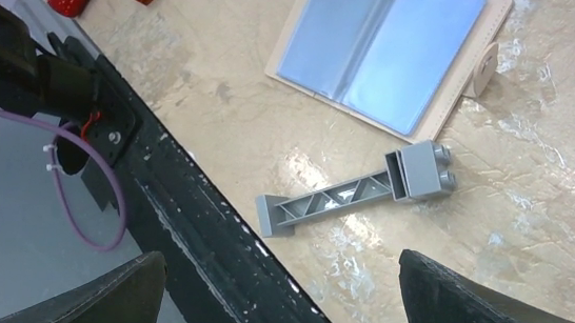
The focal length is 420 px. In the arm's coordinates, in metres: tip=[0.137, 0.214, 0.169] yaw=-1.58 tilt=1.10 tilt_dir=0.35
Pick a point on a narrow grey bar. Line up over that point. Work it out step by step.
Narrow grey bar: pixel (354, 195)
Spot straight below the gripper: (413, 258)
Gap right in the picture ≈ -0.032 m
Gap up in the picture ≈ 0.043 m
Picture right, in the arm's axes = (cos(yaw), sin(yaw)) = (cos(-1.58), sin(-1.58)) = (-0.009, -1.000)
Picture up, in the arm's axes = (-sin(yaw), cos(yaw)) = (1.000, -0.009)
Move = gap right × picture right + gap up × picture up = -0.032 × (-0.009, -1.000) + 0.043 × (1.000, -0.009) = (0.043, 0.032) m
Goal = tip + move = (0.137, 0.214) + (0.043, 0.032) = (0.180, 0.246) m
Distance to move = √(0.043² + 0.032²) = 0.054 m
Already lined up (within 0.02 m)? 0.054 ≥ 0.02, so no
